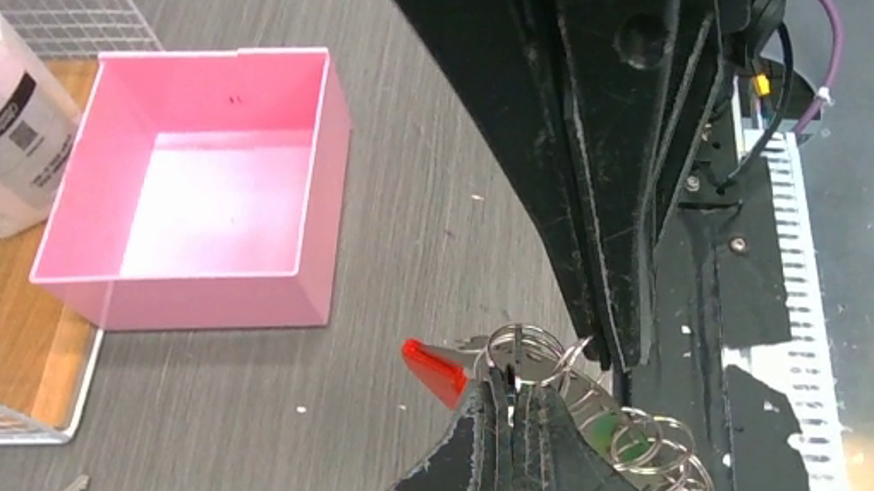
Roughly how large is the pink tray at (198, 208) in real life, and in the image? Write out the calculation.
Real size: about 17.8 cm
Opposite edges: (191, 54), (191, 327)
Size in the image = 327 - 54 = 273 px
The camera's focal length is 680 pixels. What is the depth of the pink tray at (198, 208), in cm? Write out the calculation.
Distance from the camera = focal length * real size / size in the image = 680 * 17.8 / 273 = 44.3 cm
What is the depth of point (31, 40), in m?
0.519
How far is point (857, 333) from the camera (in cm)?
43.4
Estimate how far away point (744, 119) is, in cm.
50.6
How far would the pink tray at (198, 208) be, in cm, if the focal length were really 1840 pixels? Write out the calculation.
Distance from the camera = focal length * real size / size in the image = 1840 * 17.8 / 273 = 120.0 cm
